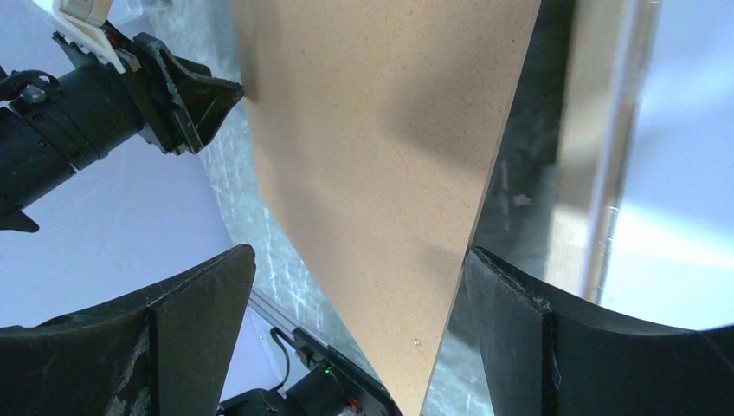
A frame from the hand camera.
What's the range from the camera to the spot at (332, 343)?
18.5 inches
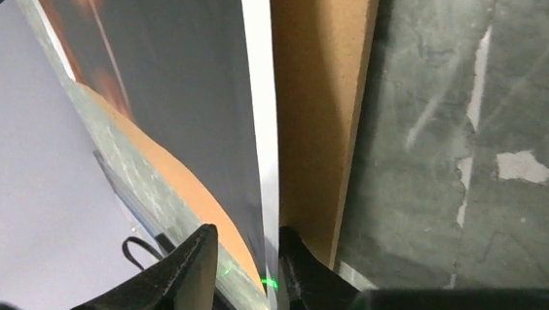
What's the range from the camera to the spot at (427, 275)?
4.1 inches
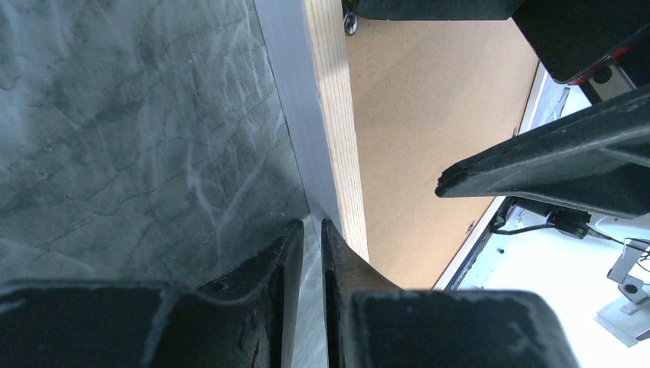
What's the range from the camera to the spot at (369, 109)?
6.1 inches
